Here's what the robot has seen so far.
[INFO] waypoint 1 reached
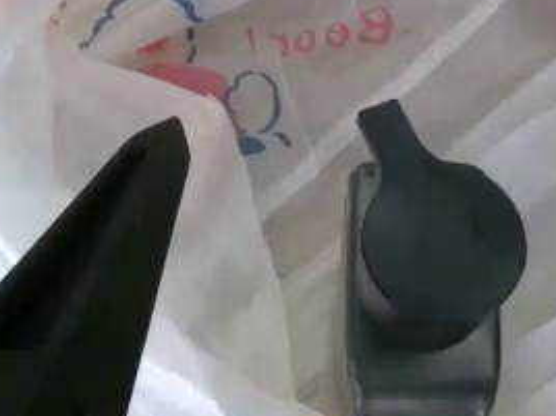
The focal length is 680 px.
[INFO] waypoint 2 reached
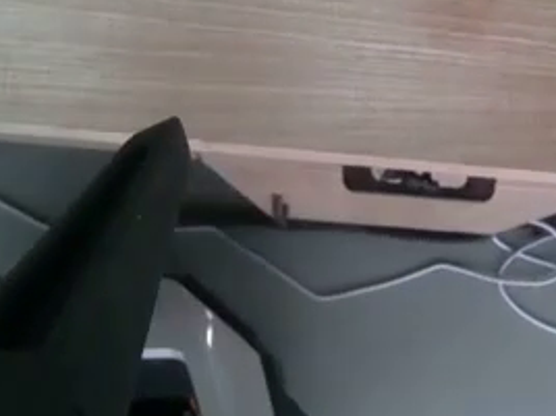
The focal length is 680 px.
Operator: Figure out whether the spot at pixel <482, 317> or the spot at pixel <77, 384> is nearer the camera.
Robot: The spot at pixel <77, 384>
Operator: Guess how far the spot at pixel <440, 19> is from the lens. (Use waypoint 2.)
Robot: About 37.8 centimetres
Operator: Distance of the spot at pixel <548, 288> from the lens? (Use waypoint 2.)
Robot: About 107.9 centimetres
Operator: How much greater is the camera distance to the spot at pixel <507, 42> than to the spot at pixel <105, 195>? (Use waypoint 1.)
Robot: About 17.9 centimetres
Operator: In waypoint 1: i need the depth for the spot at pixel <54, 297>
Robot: About 9.1 centimetres
